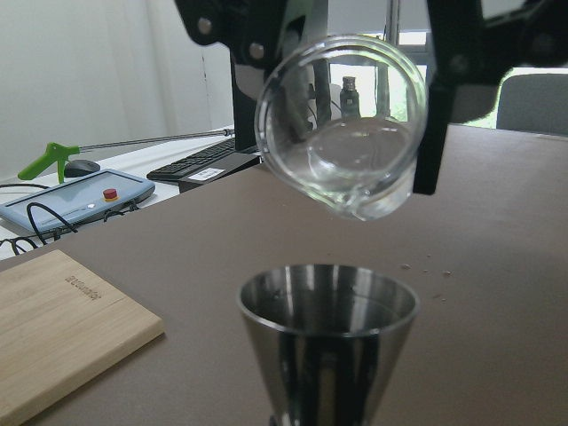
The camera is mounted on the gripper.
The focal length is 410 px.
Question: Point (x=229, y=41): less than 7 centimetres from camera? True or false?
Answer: false

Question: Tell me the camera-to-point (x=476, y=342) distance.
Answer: approximately 38 centimetres

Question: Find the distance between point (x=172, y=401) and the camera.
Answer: approximately 34 centimetres

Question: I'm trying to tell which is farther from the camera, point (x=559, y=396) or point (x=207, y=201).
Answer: point (x=207, y=201)

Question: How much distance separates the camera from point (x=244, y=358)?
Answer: approximately 38 centimetres

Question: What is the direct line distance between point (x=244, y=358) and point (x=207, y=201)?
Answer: approximately 39 centimetres

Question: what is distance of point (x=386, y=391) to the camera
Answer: approximately 34 centimetres

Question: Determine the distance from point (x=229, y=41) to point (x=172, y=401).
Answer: approximately 29 centimetres

